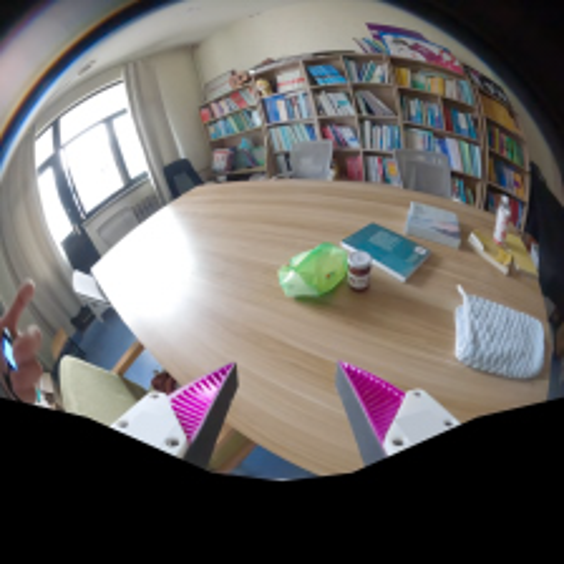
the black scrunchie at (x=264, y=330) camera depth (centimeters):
not in this picture
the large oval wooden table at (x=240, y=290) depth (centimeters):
64.8
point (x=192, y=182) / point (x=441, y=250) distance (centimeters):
255.0
